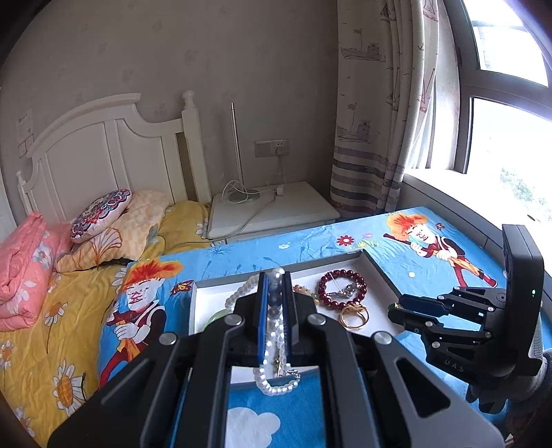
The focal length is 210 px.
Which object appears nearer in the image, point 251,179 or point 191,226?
point 191,226

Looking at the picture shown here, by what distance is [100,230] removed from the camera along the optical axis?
64.6 centimetres

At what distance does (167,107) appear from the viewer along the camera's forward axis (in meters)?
0.82

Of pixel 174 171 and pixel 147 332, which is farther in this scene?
pixel 174 171

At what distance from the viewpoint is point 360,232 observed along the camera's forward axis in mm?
450

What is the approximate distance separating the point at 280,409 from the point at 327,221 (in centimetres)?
74.9

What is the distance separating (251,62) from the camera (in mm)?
803

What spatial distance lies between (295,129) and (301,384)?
42.72 inches

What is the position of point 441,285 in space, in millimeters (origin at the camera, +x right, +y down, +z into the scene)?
(300, 106, 288)

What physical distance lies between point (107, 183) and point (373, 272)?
4.143 feet

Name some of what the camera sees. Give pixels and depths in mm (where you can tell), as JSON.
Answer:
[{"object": "white nightstand", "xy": [276, 210], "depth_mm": 887}, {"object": "bed", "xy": [51, 310]}, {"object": "white pearl necklace", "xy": [276, 382]}]

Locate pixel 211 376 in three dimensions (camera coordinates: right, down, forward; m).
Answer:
(-0.017, 0.040, 0.045)

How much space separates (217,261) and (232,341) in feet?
1.14

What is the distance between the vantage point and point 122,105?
2.365 ft

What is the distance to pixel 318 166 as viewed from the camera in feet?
3.80

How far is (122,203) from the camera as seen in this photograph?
29.77 inches

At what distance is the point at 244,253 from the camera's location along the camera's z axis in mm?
415
